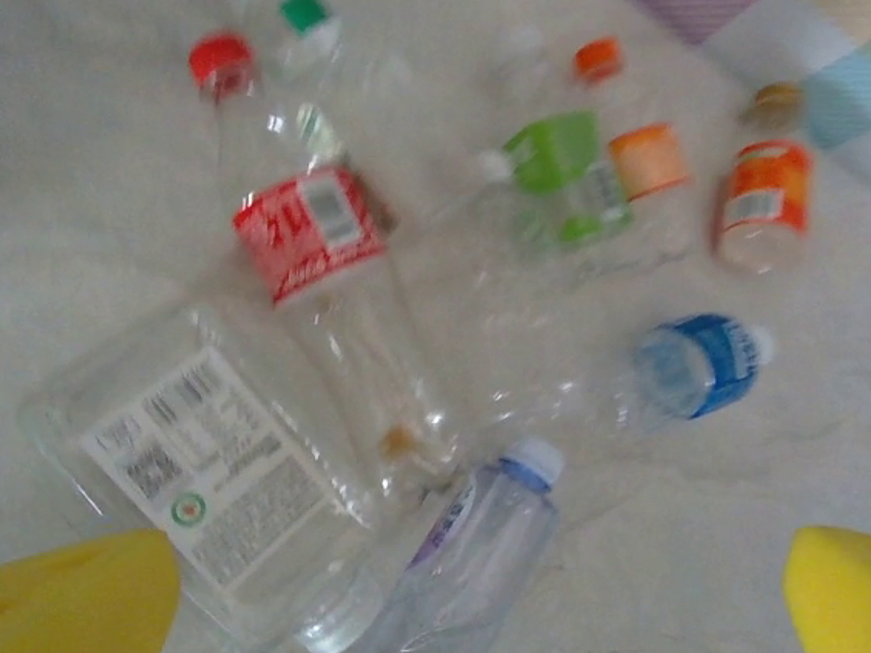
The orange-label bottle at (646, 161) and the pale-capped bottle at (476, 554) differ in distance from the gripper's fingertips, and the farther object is the orange-label bottle.
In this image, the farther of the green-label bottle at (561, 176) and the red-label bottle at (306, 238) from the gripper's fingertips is the green-label bottle.
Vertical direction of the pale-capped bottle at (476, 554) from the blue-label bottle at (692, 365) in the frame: down
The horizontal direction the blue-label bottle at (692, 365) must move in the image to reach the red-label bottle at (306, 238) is left.
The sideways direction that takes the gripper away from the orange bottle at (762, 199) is left.
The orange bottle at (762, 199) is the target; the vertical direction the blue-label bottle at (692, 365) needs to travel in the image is up.
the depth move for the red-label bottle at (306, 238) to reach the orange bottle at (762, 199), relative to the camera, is farther
